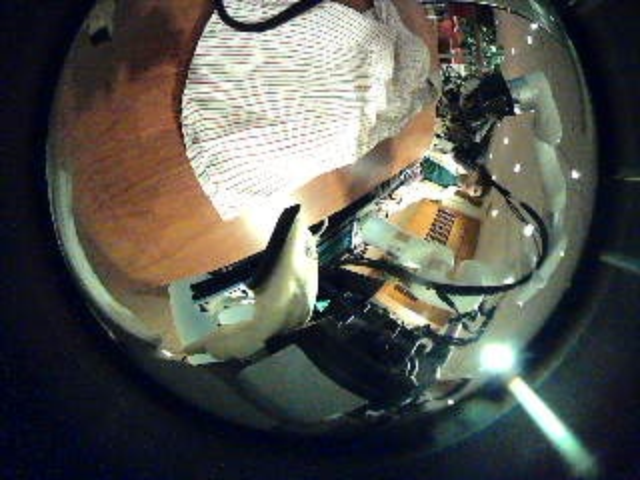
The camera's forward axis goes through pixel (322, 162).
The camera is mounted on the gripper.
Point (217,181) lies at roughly 9.5 centimeters from the camera.
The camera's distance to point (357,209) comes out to 45.0 centimeters.
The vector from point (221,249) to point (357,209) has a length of 38.6 centimeters.
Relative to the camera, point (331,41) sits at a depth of 12.9 centimeters.
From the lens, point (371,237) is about 43.3 centimeters away.
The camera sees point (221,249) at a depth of 14.0 centimeters.
